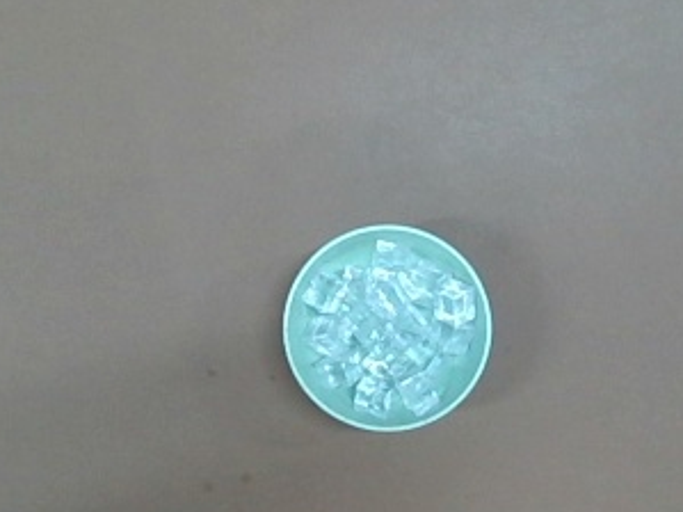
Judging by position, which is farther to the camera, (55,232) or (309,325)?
(55,232)

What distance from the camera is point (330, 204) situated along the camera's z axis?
0.615 m

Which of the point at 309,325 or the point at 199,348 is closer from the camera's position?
the point at 309,325

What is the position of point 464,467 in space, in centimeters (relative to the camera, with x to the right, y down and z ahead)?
(8.9, 15.2, 62.0)

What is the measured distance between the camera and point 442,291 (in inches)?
22.80

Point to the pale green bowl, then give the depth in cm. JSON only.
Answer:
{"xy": [391, 325], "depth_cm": 58.6}

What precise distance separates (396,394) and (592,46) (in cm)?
26.6

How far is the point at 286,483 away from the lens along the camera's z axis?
630 mm

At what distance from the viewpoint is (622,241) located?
0.603 m

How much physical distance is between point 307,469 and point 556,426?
18.1cm

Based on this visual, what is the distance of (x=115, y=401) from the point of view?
2.080 feet

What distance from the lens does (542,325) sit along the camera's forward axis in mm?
610

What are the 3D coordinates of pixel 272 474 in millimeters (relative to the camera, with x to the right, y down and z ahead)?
(-49, 157, 630)

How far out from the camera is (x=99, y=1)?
24.26 inches

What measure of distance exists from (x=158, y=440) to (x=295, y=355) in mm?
135

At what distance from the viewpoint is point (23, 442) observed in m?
0.640

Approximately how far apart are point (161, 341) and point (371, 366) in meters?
0.153
